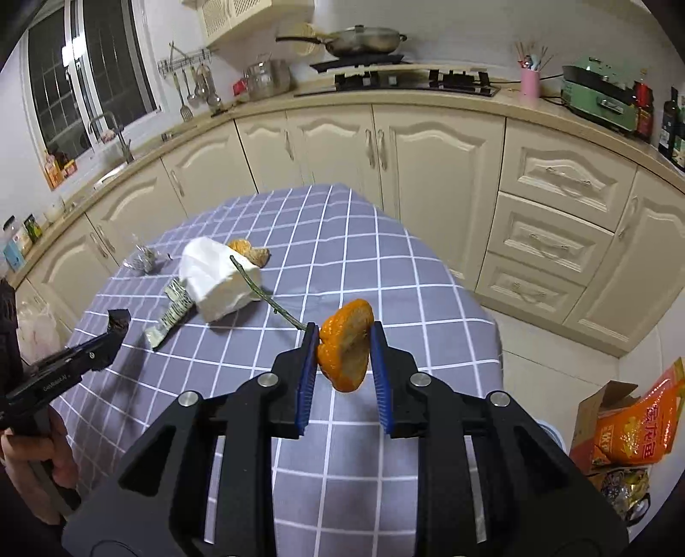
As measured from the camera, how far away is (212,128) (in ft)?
3.507

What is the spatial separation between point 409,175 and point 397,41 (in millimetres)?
631

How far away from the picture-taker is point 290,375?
0.287ft

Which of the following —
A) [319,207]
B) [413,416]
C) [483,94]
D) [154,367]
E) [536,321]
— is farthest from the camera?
[536,321]

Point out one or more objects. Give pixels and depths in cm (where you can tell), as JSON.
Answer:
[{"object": "orange bag", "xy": [634, 424]}, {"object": "tissue", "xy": [218, 279], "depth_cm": 21.2}, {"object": "thin green stem", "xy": [266, 296]}]

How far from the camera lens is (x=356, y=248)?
10.89 inches

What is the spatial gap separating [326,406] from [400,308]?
0.098m

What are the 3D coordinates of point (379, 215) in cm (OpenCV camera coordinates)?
(4.4, -6.0, 32.1)

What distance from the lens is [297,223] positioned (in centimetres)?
33.4

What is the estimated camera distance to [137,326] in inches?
9.60

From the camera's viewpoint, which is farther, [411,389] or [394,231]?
[394,231]

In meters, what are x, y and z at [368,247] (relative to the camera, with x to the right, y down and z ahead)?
(0.025, -0.018, 0.275)

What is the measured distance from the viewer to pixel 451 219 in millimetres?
828

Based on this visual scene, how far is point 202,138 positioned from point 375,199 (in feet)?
2.914

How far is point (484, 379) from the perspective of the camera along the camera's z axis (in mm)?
153

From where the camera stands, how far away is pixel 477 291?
37.39 inches

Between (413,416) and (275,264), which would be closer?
(413,416)

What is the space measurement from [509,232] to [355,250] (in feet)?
2.210
